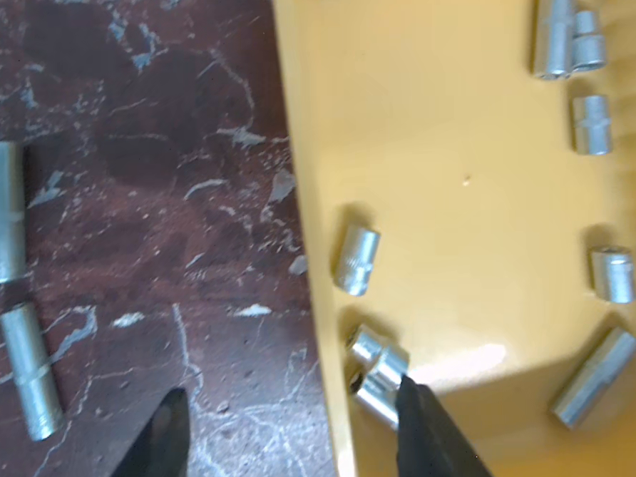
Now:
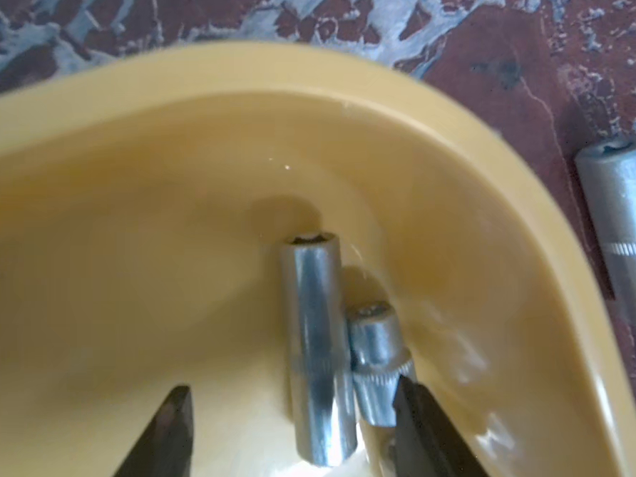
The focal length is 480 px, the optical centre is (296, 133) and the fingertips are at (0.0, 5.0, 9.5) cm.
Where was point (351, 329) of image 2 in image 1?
[576, 14]
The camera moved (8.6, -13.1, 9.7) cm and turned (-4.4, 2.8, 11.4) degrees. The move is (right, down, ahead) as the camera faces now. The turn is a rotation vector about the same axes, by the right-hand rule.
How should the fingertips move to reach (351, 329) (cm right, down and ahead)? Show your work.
In image 1: (576, 14)
Lens distortion: small
Corrected for the turn = (576, 14) rotated by (4.4, -2.8, -11.4) degrees = (520, -73)
Disparity in y = -73 - 329 = -402 px
Pixels from centre = -73 - 133 = -206 px
Depth = (focal length × move down - pixels from centre × move ahead) / disparity = (480 × (-13.1) - (-206) × 9.7) / (-402) = (-6288 - (-1998.2)) / (-402) = -4289.8 / (-402) = 10.7 cm
Right of the camera ≈ 1.2 cm
Down from the camera ≈ 4.1 cm
From the fingertips = (right, down, depth) - fingertips = (1.2, 4.1, 10.7) - (0.0, 5.0, 9.5) = (1.2, -0.9, 1.2) cm
Is that point where the fingertips would close? maybe
